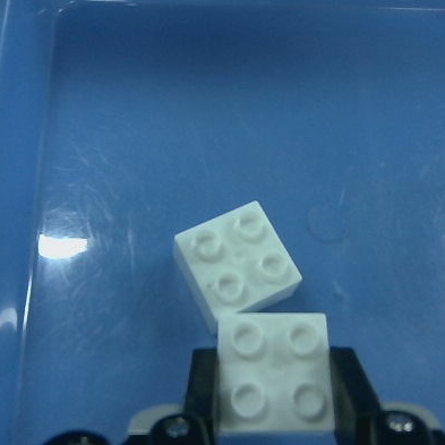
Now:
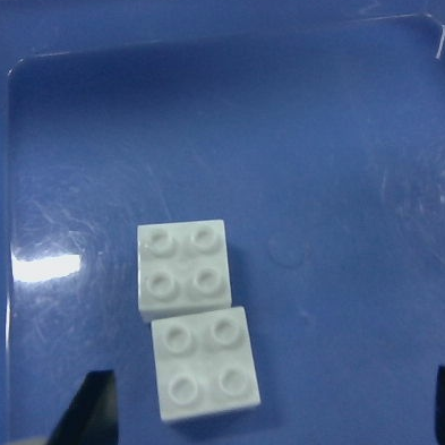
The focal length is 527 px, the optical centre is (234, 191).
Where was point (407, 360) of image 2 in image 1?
[441, 350]
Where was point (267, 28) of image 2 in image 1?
[323, 6]
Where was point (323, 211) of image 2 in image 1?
[366, 191]
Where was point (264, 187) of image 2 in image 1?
[308, 159]
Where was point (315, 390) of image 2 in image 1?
hidden
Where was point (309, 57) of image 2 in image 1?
[363, 39]
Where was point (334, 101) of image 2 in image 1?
[385, 85]
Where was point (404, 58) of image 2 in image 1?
out of view
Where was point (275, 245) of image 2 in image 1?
[315, 218]
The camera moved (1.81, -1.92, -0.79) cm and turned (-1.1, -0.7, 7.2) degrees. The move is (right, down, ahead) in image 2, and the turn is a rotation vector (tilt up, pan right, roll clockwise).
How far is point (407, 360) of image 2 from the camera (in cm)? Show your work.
Match in image 1: (441, 350)
Lens distortion: small
With the camera's turn undone = (441, 350) rotated by (1.1, 0.7, -7.2) degrees = (465, 312)
Disparity in x = 465 - 407 = 58 px
Pixels from centre = 465 - 234 = 231 px
Depth = (focal length * move right - pixels from centre * move ahead) / disparity = (527 * 1.81 - 231 * (-0.79)) / 58 = (953.87 - (-182.49)) / 58 = 1136.36 / 58 = 19.6 cm
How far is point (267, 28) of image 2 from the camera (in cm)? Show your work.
Match in image 1: (323, 6)
Lens distortion: small
With the camera's turn undone = (323, 6) rotated by (1.1, 0.7, -7.2) degrees = (306, -16)
Disparity in y = -16 - 28 = -44 px
Pixels from centre = -16 - 191 = -207 px
Depth = (focal length * move down - pixels from centre * move ahead) / disparity = (527 * (-1.92) - (-207) * (-0.79)) / (-44) = (-1011.84 - 163.53) / (-44) = -1175.37 / (-44) = 26.7 cm
